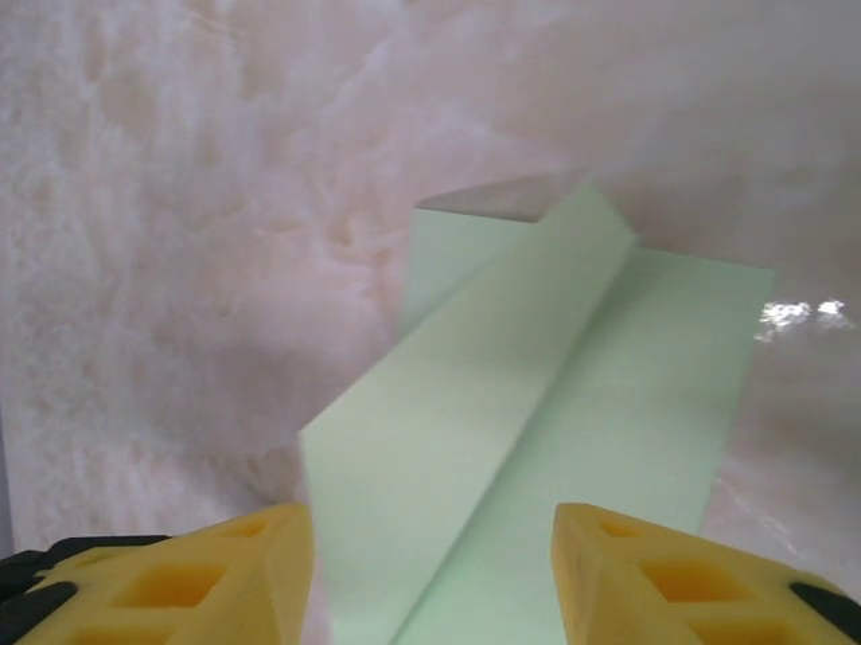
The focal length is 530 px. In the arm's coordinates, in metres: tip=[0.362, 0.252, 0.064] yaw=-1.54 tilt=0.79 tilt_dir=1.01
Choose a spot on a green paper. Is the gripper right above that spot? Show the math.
Green paper: pixel (626, 437)
Spot straight below the gripper: (564, 462)
Error right in the picture ≈ 0.015 m
Error up in the picture ≈ 0.009 m
Picture right, in the arm's axes = (cos(yaw), sin(yaw)) = (cos(-1.54), sin(-1.54)) = (0.031, -1.000)
Picture up, in the arm's axes = (-sin(yaw), cos(yaw)) = (1.000, 0.031)
Move = error right × picture right + error up × picture up = 0.015 × (0.031, -1.000) + 0.009 × (1.000, 0.031) = (0.009, -0.015) m
New position = tip + move = (0.362, 0.252) + (0.009, -0.015) = (0.371, 0.237) m
Length of the move = √(0.009² + (-0.015)²) = 0.017 m
Lined up (within 0.02 m)? 0.017 < 0.02, so yes
